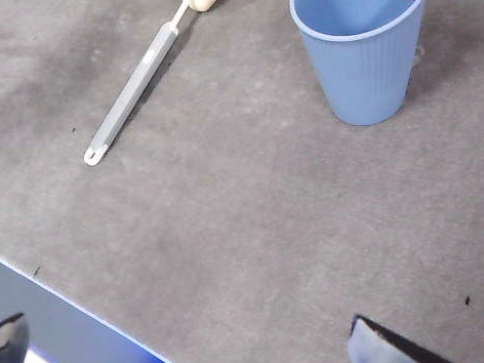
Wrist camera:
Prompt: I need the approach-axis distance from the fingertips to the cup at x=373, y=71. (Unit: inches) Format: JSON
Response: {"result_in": 7.9}

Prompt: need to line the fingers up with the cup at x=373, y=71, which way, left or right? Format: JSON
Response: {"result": "right"}

